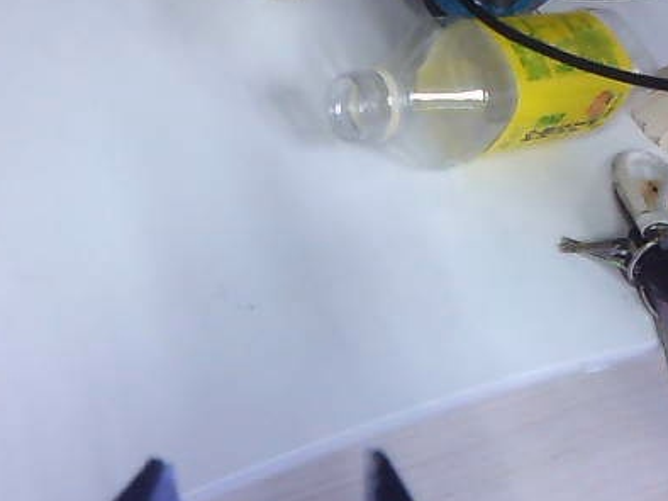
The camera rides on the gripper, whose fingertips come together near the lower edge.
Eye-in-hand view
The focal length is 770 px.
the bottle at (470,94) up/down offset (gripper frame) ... down 4.9 cm
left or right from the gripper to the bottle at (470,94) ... right
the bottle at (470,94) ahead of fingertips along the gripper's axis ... 23.2 cm
